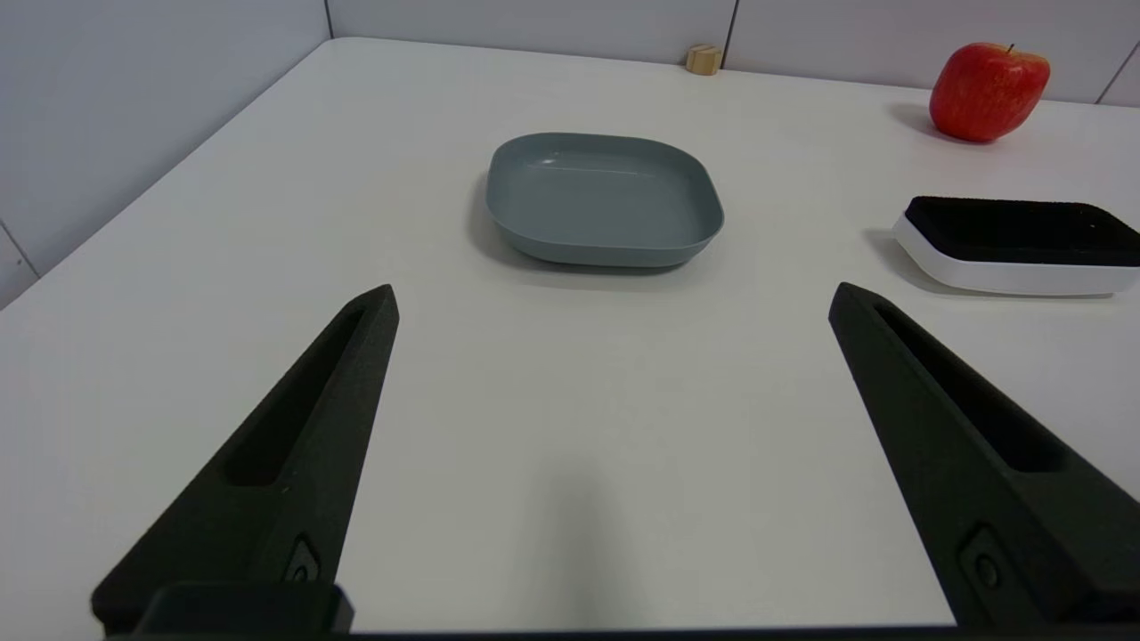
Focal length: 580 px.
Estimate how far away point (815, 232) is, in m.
0.364
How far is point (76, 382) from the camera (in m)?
0.232
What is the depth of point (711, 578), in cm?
19.1
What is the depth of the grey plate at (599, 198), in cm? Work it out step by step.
Actual size ≈ 14.1 cm
Opposite edges: (486, 192), (721, 208)
Apparent size = √((721 - 486)² + (208 - 192)²) = 236 px
Depth = focal length × actual size / apparent size = 580 × 14.1 / 236 = 34.7 cm
